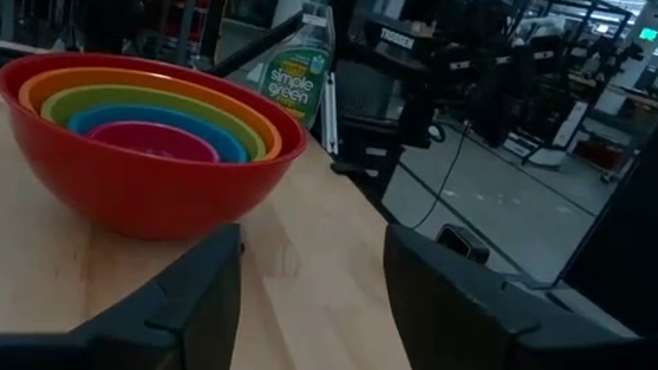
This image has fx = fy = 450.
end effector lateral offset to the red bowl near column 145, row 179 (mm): left 101
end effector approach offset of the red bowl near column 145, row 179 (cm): 18.3
